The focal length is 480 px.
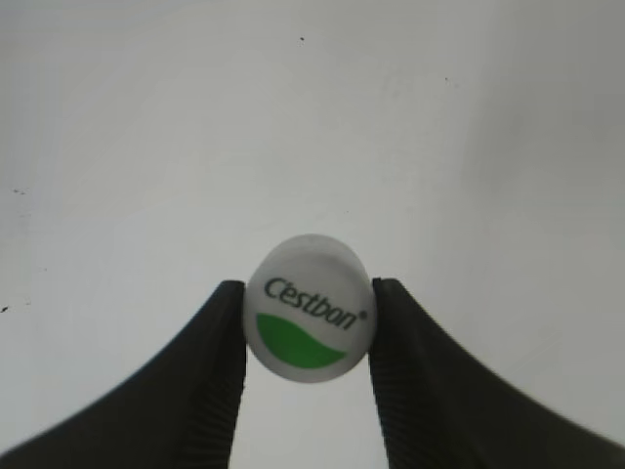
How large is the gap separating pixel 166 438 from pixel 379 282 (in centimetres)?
6.4

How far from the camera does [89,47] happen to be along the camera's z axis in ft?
0.732

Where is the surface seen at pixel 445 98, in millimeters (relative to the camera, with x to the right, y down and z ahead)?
(63, -57, 231)

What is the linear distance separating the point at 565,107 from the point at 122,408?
0.235 meters

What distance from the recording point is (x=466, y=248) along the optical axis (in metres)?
0.246

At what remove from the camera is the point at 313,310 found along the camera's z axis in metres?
0.099

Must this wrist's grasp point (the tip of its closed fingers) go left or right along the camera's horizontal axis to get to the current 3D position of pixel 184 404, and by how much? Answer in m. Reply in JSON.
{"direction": "left", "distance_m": 0.018}

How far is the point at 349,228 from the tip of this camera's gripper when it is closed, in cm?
12.5

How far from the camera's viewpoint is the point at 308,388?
260 mm

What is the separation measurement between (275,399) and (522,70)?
209mm

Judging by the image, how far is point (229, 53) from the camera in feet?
0.737

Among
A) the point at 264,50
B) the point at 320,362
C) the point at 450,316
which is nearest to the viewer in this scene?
the point at 320,362

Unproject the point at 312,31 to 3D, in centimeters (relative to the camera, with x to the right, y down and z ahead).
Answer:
(-0.1, -8.6, 22.3)

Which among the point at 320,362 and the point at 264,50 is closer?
the point at 320,362

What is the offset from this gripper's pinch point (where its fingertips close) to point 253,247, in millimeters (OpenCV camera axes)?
(-30, -10, 123)

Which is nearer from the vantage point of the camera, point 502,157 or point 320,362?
point 320,362

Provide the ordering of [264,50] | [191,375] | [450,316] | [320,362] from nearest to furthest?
[191,375]
[320,362]
[264,50]
[450,316]

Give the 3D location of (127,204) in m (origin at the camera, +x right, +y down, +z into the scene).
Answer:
(-0.093, -0.006, 0.238)

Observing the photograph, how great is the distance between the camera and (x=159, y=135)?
0.232 meters

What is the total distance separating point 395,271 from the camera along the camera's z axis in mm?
248

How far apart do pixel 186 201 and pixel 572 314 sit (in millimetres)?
209

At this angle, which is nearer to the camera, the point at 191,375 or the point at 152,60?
the point at 191,375

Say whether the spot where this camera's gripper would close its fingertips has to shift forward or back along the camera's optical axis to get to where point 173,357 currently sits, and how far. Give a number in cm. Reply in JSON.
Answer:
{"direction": "back", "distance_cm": 3.8}

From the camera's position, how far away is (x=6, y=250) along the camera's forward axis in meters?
0.242

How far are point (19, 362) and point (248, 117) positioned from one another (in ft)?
0.580

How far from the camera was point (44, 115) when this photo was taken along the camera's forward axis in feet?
0.752

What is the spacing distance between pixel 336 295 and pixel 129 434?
1.89 inches
